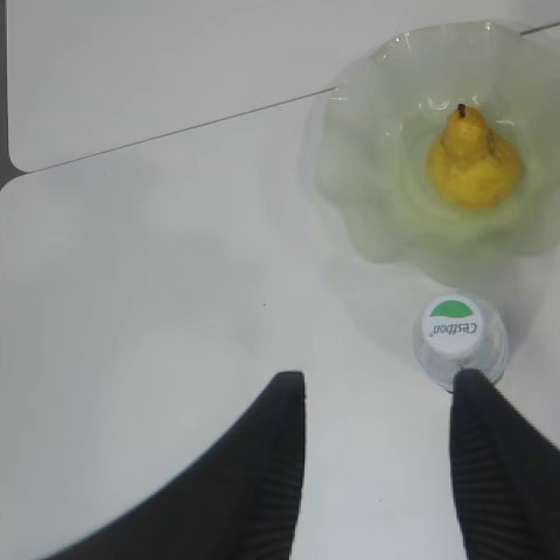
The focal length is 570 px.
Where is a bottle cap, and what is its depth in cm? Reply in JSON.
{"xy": [452, 320], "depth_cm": 29.0}
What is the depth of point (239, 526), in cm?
6.7
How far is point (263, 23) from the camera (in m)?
0.580
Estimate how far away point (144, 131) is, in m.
0.575
